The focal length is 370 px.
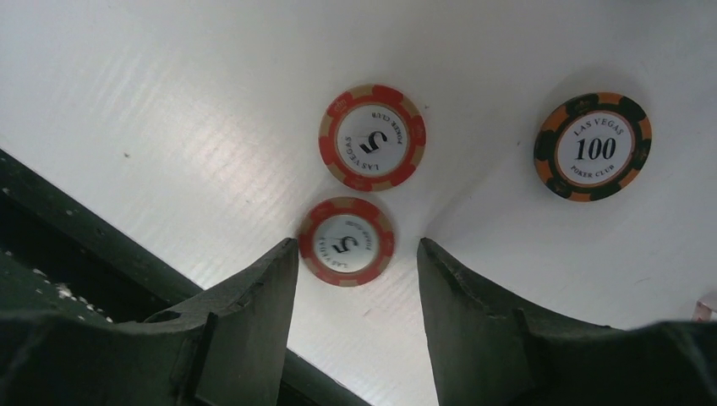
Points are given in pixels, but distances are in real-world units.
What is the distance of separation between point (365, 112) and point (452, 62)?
35 mm

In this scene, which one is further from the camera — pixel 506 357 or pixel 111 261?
pixel 111 261

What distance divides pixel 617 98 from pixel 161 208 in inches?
7.03

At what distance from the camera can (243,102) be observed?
13.5cm

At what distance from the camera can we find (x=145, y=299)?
0.168m

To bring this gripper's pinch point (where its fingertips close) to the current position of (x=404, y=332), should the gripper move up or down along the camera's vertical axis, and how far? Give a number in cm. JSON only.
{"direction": "down", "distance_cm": 4.2}

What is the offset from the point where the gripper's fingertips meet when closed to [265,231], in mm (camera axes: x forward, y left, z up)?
(2, 39, 5)

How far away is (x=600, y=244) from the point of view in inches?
5.84

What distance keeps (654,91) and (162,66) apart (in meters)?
0.177

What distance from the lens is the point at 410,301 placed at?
0.160 meters

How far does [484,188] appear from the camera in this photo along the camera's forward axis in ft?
0.466

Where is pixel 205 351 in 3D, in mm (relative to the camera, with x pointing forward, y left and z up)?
(59, 25, -24)

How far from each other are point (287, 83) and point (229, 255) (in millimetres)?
76

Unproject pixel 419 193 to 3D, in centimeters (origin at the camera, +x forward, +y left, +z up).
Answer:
(14.4, -2.3, 0.4)

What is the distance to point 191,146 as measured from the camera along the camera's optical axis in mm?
141

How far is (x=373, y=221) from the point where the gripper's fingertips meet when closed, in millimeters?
12

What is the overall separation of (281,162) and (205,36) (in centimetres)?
5.1

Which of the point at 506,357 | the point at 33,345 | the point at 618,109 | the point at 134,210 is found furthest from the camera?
the point at 134,210

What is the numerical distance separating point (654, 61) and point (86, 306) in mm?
251

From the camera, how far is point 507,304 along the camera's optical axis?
3.20 inches

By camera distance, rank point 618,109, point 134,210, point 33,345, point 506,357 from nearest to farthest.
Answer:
point 33,345
point 506,357
point 618,109
point 134,210

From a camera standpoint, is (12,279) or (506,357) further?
(12,279)

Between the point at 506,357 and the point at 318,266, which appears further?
the point at 318,266

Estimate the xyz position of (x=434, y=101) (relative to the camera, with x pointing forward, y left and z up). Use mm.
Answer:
(132, -26, 37)

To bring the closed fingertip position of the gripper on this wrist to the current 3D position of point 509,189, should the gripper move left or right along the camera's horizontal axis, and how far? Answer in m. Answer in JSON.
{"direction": "right", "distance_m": 0.059}

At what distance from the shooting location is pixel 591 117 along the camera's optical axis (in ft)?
0.421

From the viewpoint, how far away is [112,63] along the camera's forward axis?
0.132 metres
